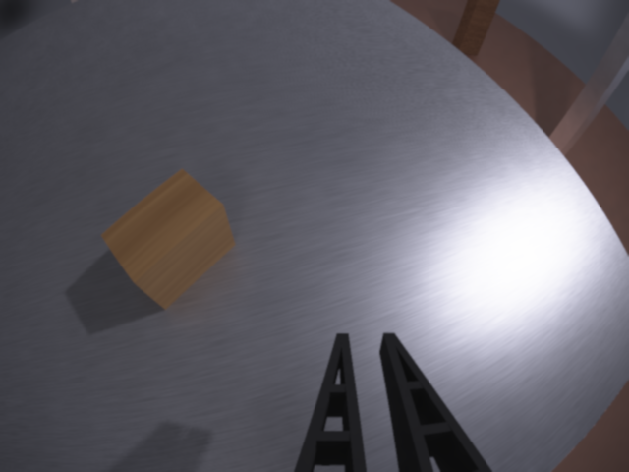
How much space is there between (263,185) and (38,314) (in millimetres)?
170

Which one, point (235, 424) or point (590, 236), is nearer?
point (235, 424)

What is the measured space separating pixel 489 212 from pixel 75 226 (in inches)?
11.35

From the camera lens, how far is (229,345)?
141mm

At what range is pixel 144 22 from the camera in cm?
33.7

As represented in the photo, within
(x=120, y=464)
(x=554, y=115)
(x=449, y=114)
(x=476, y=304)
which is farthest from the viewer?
(x=554, y=115)

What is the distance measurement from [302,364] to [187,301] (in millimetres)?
67

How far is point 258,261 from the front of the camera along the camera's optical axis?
0.541ft

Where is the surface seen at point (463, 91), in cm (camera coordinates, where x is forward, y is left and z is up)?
(27.6, -15.7, 15.2)

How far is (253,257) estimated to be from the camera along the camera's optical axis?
0.166 metres

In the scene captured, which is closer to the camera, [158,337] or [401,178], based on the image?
[158,337]

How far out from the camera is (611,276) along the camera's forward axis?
0.177m

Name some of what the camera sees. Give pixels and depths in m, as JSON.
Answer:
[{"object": "block", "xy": [171, 238], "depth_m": 0.125}]

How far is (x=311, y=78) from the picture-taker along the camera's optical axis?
0.257 meters

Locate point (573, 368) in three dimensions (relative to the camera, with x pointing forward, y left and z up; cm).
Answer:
(14.0, -17.1, -8.7)

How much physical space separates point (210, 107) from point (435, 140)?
185 millimetres

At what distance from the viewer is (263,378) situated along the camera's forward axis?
5.31 inches

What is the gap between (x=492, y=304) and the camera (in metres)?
0.161
